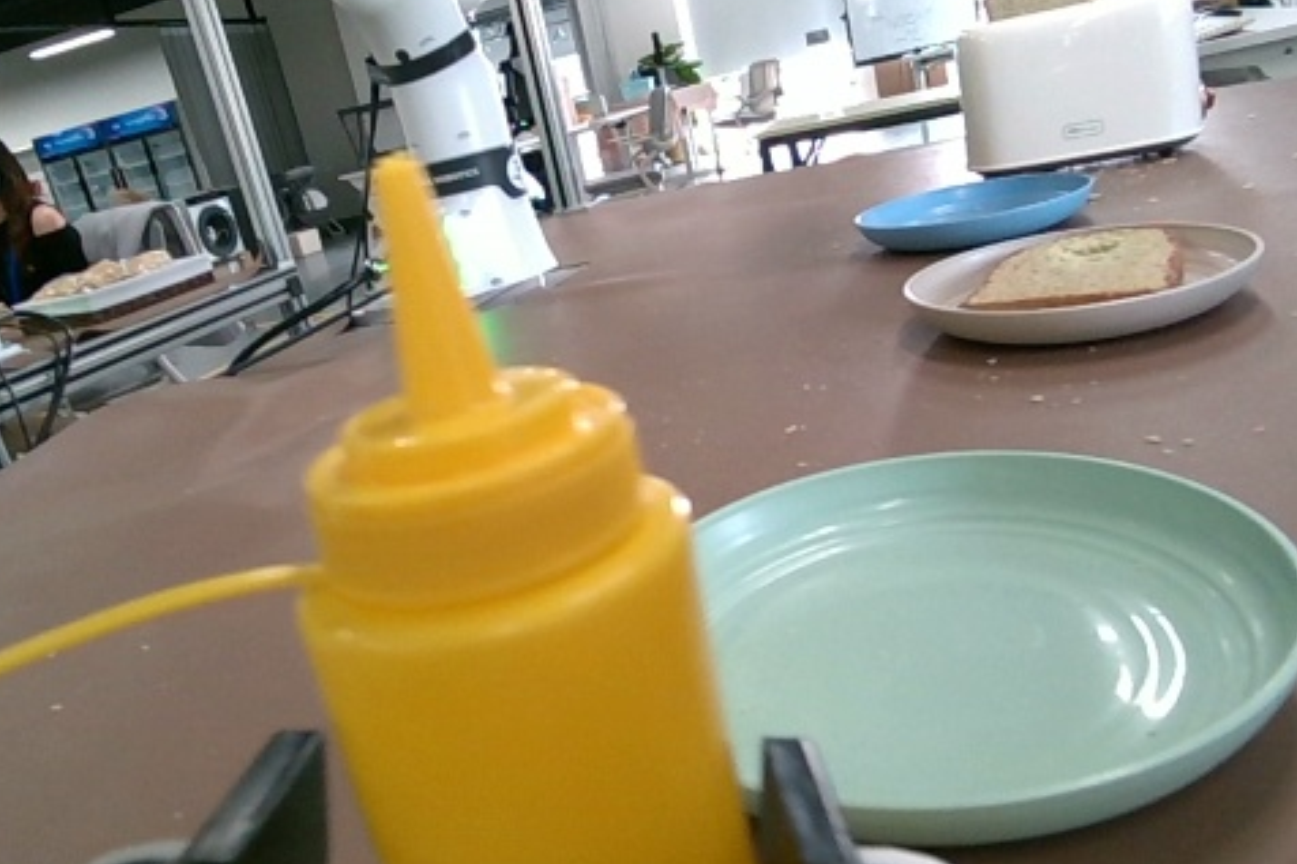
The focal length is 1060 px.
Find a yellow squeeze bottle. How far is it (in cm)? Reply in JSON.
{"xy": [505, 630], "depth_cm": 10.4}
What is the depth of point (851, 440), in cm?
51.0
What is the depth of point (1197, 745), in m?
0.217
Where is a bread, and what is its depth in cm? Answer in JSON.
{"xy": [1104, 263], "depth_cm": 62.4}
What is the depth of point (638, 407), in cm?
63.3
